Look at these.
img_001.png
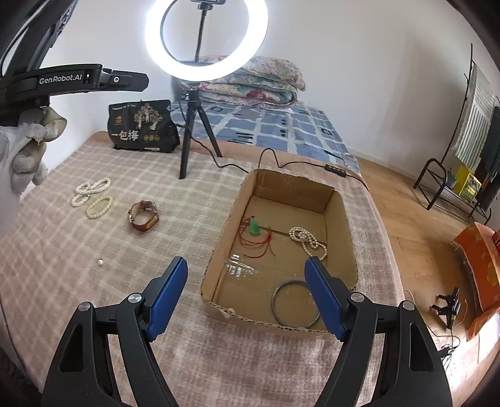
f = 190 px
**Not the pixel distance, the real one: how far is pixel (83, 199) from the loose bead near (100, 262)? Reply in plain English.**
It comes to 0.190 m.

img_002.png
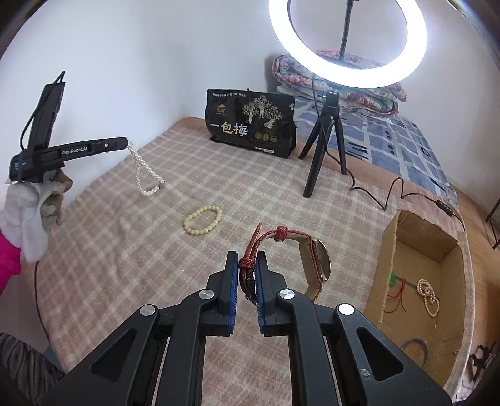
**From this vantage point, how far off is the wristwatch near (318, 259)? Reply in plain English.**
About 0.110 m from the camera.

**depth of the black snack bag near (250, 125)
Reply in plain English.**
Approximately 0.429 m.

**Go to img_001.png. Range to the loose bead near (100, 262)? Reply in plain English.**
That's 0.228 m.

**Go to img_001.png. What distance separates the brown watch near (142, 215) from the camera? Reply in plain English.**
I'd say 0.316 m.

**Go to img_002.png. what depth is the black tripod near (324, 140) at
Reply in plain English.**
The black tripod near (324, 140) sits about 0.312 m away.

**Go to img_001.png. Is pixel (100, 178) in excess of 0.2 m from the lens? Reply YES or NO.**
YES

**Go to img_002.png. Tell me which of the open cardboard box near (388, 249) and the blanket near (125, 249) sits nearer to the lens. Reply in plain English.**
The open cardboard box, by the look of it.

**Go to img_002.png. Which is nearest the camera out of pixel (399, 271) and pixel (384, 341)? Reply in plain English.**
It looks like pixel (384, 341) is nearer.

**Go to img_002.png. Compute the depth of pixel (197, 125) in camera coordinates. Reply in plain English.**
Its depth is about 0.578 m.

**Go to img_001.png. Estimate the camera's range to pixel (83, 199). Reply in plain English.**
The depth is 0.314 m.

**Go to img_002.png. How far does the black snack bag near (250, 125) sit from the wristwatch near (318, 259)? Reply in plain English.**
I'd say 0.394 m.

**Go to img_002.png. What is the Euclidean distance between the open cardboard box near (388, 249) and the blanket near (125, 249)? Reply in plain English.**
Roughly 0.407 m in a straight line.

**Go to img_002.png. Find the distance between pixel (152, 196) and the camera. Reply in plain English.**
Looks like 0.356 m.

